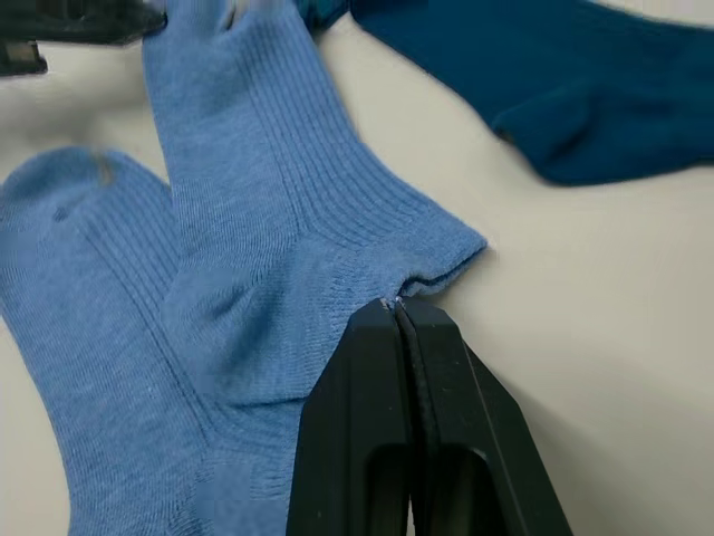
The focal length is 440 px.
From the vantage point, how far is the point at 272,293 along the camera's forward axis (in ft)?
0.431

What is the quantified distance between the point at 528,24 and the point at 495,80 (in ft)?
0.133

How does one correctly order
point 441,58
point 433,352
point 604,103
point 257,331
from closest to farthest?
point 433,352, point 257,331, point 604,103, point 441,58

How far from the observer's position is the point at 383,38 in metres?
0.211

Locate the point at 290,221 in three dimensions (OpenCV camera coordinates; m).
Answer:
(-0.022, -0.016, 0.148)

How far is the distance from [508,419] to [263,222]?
4.33 inches

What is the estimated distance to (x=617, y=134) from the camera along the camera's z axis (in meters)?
0.151

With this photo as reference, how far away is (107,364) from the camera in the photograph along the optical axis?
0.140m

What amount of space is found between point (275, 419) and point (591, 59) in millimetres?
180

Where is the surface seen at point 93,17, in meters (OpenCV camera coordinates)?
(-0.121, -0.116, 0.198)

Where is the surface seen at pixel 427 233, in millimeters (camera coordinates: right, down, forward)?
(22, -10, 132)

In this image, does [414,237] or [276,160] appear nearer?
[414,237]

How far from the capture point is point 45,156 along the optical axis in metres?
0.193

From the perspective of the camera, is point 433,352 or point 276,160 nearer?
point 433,352

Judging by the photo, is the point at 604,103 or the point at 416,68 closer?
the point at 604,103

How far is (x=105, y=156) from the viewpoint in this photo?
0.629 ft

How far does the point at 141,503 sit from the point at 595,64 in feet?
0.712

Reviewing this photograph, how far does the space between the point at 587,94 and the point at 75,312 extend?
200 millimetres

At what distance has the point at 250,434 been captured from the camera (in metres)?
0.115

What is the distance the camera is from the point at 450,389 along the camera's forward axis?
0.064 metres

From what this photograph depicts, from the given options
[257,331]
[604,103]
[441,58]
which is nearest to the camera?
[257,331]

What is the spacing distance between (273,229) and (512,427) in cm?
10.6

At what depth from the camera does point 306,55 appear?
189 millimetres
